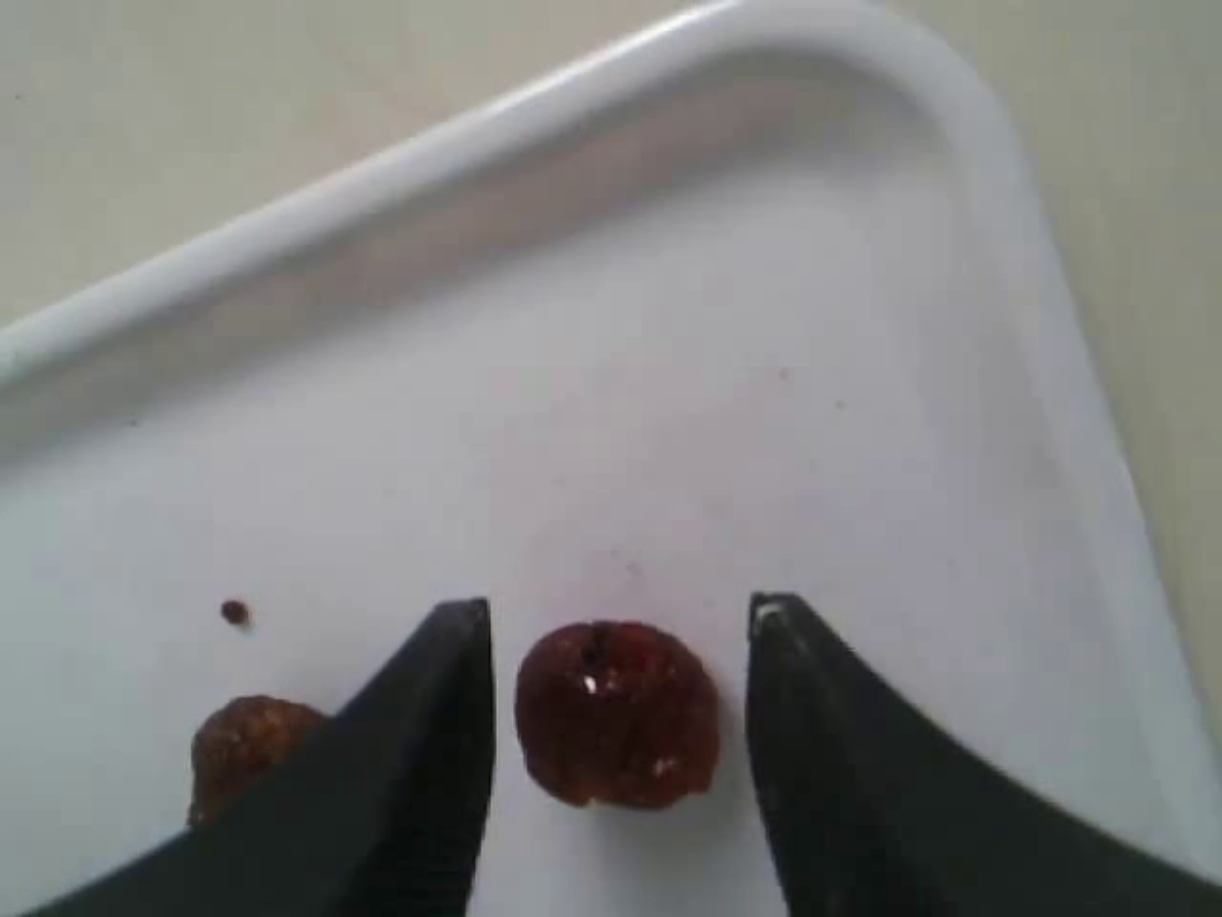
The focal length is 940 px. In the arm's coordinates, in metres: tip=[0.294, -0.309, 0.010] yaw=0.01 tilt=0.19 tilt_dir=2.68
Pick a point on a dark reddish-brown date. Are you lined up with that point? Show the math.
Dark reddish-brown date: pixel (617, 711)
Where the gripper would land: (633, 623)
Offset right in the picture ≈ -0.001 m
Offset up in the picture ≈ -0.009 m
Picture right, in the arm's axes = (cos(yaw), sin(yaw)) = (cos(0.01), sin(0.01)) = (1.000, 0.010)
Picture up, in the arm's axes = (-sin(yaw), cos(yaw)) = (-0.010, 1.000)
Move = offset right × picture right + offset up × picture up = -0.001 × (1.000, 0.010) + (-0.009) × (-0.010, 1.000) = (-0.001, -0.009) m
Goal = tip + move = (0.294, -0.309) + (-0.001, -0.009) = (0.293, -0.318) m
Distance to move = √((-0.001)² + (-0.009)²) = 0.009 m
Lined up (within 0.02 m)? 0.009 < 0.02, so yes
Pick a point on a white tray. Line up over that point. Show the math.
White tray: pixel (764, 344)
Where the gripper would land: (633, 623)
Offset right in the picture ≈ 0.016 m
Offset up in the picture ≈ 0.038 m
Picture right, in the arm's axes = (cos(yaw), sin(yaw)) = (cos(0.01), sin(0.01)) = (1.000, 0.010)
Picture up, in the arm's axes = (-sin(yaw), cos(yaw)) = (-0.010, 1.000)
Move = offset right × picture right + offset up × picture up = 0.016 × (1.000, 0.010) + 0.038 × (-0.010, 1.000) = (0.016, 0.038) m
Goal = tip + move = (0.294, -0.309) + (0.016, 0.038) = (0.310, -0.271) m
Distance to move = √(0.016² + 0.038²) = 0.041 m
Lined up before moving (within 0.02 m)? 0.041 ≥ 0.02, so no
